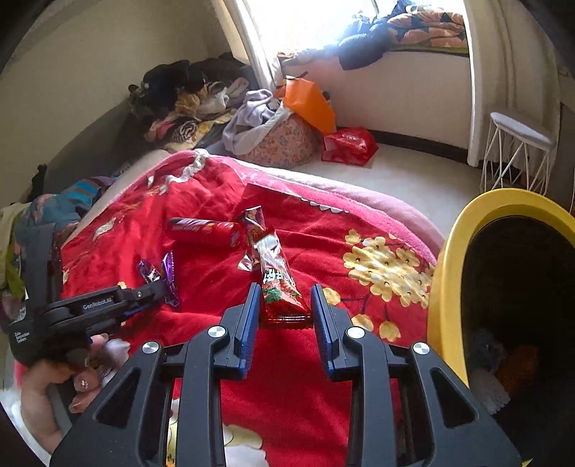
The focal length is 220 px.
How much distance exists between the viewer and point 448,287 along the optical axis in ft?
0.330

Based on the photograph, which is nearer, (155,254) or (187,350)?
(187,350)

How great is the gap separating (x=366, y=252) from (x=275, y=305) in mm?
97

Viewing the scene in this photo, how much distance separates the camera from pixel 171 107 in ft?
4.023

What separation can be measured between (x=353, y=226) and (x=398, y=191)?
3.039 feet

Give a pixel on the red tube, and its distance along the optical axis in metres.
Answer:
[204, 230], 0.224 metres

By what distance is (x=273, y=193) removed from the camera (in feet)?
0.828

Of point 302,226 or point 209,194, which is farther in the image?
point 209,194

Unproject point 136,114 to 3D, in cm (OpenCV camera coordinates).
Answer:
(-116.2, -94.1, 120.8)

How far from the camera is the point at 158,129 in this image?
4.213ft

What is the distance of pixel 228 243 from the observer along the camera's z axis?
216 mm

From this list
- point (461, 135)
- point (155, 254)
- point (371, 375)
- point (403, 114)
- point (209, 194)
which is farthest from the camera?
point (403, 114)

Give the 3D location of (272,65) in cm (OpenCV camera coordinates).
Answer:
(-10.5, -130.9, 132.5)

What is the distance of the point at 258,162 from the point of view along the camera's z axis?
4.436 ft

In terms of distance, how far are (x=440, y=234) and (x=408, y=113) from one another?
1.212 meters

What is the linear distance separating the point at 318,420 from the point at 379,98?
57.45 inches

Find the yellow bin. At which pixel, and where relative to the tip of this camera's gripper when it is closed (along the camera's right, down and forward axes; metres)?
(442,287), offset (0.088, -0.007, -0.028)

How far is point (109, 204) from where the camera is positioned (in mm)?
560

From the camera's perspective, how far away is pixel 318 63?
1136 millimetres
